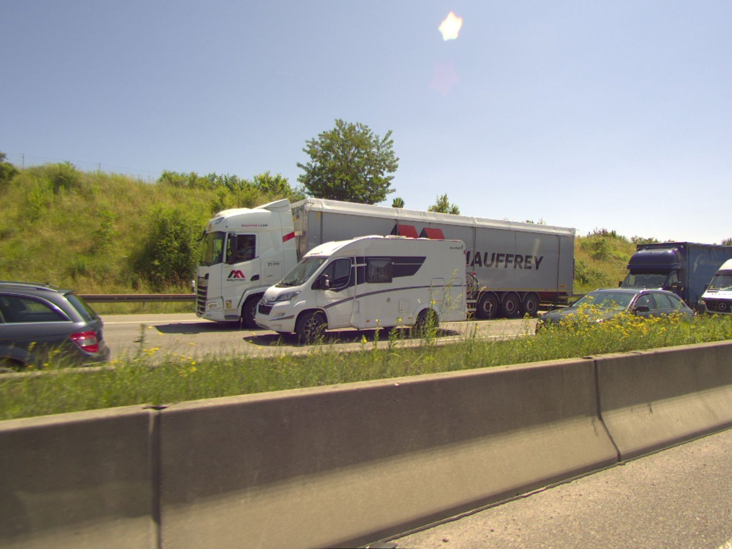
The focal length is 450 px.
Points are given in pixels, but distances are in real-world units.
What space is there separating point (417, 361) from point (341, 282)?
7463 mm

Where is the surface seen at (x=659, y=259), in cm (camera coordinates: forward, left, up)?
(1920, -1252, 60)

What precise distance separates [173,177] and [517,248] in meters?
27.2

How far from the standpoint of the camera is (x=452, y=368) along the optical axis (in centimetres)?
316

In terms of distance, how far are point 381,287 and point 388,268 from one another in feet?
1.77

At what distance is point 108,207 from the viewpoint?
27164 millimetres

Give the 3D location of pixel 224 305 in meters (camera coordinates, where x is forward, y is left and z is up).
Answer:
(13.28, 4.16, -0.88)

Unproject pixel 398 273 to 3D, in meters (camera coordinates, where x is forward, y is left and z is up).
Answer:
(12.12, -0.89, 0.02)

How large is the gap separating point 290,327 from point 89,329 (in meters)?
5.56

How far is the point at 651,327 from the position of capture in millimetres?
4955

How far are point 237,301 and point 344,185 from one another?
22898 mm

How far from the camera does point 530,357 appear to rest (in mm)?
3565

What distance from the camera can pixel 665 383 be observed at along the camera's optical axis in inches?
176

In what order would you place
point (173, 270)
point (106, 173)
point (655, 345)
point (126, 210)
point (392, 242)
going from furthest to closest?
1. point (106, 173)
2. point (126, 210)
3. point (173, 270)
4. point (392, 242)
5. point (655, 345)

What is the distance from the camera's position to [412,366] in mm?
3956

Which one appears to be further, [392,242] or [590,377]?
[392,242]

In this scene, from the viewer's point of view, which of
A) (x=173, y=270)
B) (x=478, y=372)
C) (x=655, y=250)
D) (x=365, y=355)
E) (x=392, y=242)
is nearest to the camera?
(x=478, y=372)

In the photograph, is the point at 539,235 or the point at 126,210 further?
the point at 126,210

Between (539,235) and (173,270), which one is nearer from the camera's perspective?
(539,235)

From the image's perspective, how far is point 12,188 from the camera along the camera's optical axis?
25.9 metres

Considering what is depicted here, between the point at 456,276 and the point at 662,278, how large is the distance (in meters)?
10.8

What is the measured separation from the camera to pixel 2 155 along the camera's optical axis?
24.7m

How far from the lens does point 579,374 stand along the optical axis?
3.83m
